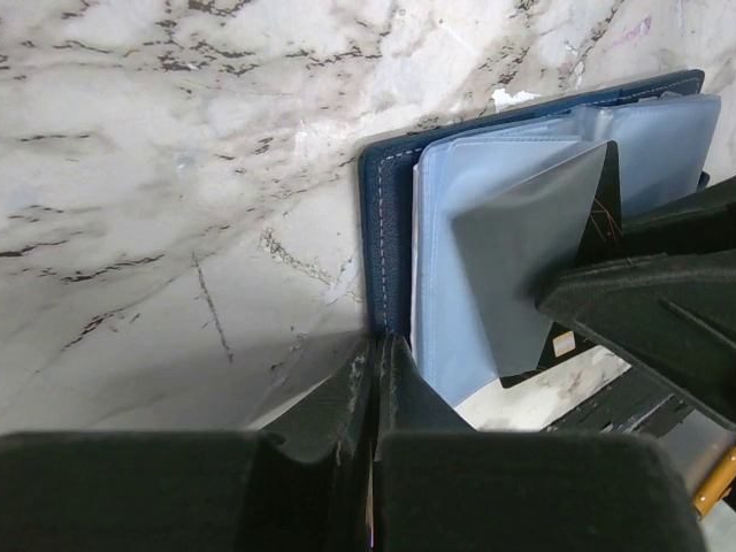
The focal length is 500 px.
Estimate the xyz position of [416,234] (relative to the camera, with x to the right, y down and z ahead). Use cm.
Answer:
(1.3, -1.1, 13.3)

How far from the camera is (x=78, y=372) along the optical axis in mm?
107

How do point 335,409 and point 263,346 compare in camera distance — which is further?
point 263,346

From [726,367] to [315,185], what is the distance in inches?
5.38

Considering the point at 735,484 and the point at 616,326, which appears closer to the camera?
the point at 616,326

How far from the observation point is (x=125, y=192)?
0.097m

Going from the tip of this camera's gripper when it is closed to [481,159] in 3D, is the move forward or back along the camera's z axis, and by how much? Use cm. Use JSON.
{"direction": "back", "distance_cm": 1.8}

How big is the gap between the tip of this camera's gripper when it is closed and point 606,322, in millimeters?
71

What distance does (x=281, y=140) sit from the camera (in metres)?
0.109

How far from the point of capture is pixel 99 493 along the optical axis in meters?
0.032

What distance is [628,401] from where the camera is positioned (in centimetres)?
32.2

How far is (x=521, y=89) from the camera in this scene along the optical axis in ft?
0.467

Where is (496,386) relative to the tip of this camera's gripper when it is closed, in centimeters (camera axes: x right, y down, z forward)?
(5.1, 2.7, 6.1)

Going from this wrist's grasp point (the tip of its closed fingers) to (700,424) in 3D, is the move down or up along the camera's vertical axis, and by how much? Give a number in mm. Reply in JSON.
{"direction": "down", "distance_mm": 133}

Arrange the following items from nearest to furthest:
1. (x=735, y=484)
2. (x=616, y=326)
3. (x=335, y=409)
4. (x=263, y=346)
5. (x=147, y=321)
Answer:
1. (x=335, y=409)
2. (x=147, y=321)
3. (x=263, y=346)
4. (x=616, y=326)
5. (x=735, y=484)

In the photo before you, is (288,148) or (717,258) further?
(717,258)

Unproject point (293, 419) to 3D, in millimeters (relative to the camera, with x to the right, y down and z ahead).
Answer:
(-12, 24, 84)

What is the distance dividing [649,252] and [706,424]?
46.1 cm

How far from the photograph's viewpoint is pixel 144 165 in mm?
96

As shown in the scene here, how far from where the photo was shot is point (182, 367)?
0.393ft

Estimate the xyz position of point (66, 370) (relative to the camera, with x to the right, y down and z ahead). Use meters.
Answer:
(-0.061, 0.019, 0.105)

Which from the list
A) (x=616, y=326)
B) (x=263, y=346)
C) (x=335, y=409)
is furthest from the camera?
(x=616, y=326)

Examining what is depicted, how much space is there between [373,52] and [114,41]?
52 mm

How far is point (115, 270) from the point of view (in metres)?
0.102

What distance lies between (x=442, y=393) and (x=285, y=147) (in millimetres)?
98

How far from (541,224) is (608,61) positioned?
0.063 m

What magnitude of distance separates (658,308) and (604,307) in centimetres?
1.5
